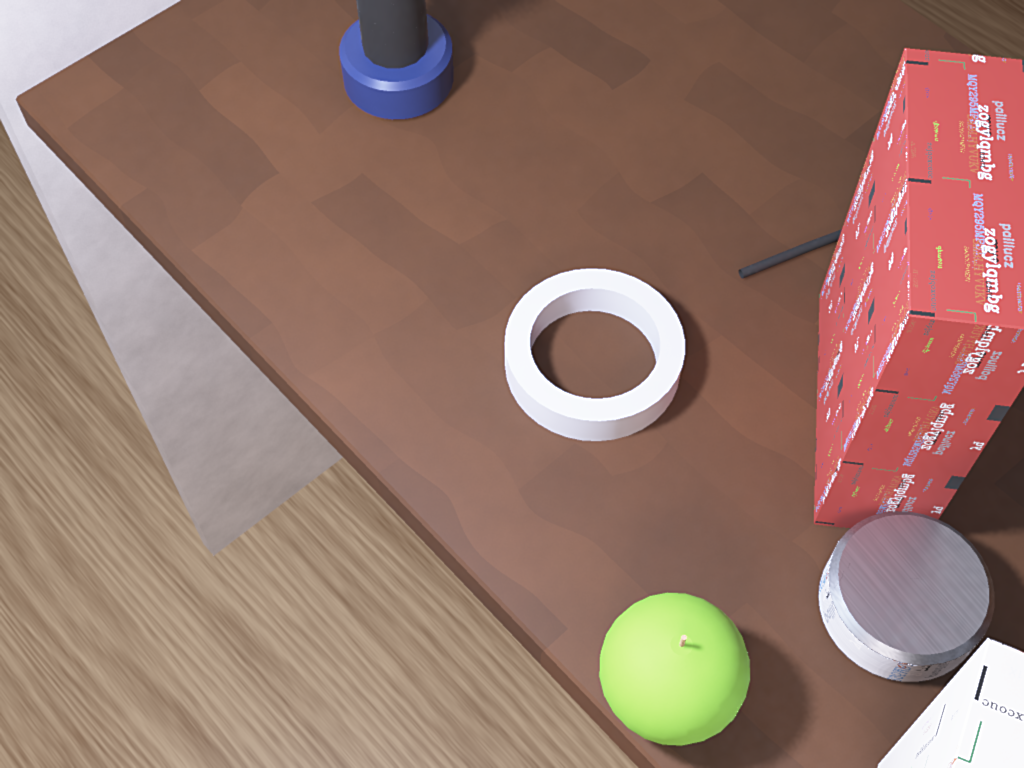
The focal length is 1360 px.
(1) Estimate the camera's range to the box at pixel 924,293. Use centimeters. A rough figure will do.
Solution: 58
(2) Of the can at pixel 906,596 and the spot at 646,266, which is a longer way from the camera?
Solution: spot at 646,266
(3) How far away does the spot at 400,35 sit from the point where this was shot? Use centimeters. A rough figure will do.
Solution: 86
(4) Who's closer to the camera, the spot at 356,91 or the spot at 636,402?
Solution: spot at 636,402
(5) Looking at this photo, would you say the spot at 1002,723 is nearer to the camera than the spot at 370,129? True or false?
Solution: true
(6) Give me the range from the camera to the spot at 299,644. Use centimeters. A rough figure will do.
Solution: 151
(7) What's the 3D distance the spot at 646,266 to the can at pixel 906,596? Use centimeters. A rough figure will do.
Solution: 26
